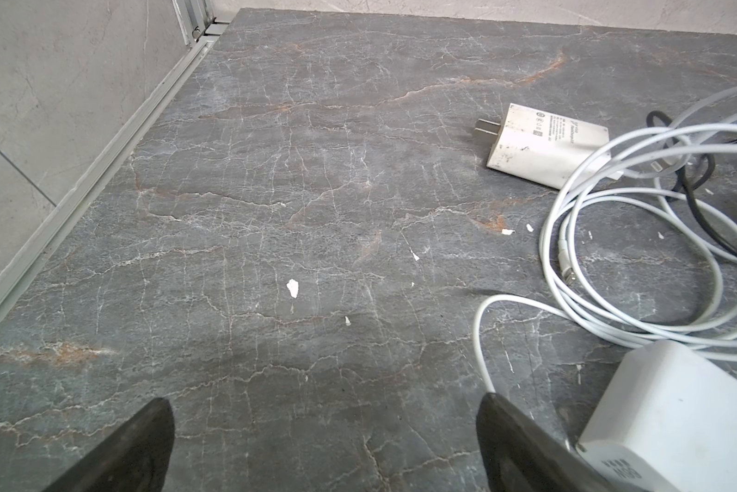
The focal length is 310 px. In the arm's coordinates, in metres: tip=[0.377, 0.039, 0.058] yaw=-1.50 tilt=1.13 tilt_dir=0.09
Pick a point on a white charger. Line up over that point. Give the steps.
White charger: at (693, 425)
Spot straight below the gripper: (327, 443)
Offset right in the picture ≈ 0.127 m
Offset up in the picture ≈ 0.001 m
Picture right, in the arm's axes = (cos(yaw), sin(yaw)) = (cos(-1.50), sin(-1.50)) = (0.071, -0.997)
Picture up, in the arm's axes = (-sin(yaw), cos(yaw)) = (0.997, 0.071)
Move = offset right * picture right + offset up * picture up = 0.127 * (0.071, -0.997) + 0.001 * (0.997, 0.071) = (0.010, -0.127) m
Target = tip + move = (0.377, 0.039) + (0.010, -0.127) = (0.387, -0.088) m
Length of the move = sqrt(0.010^2 + (-0.127)^2) = 0.127 m
Lined up before the move (within 0.02 m)? 0.127 >= 0.02, so no
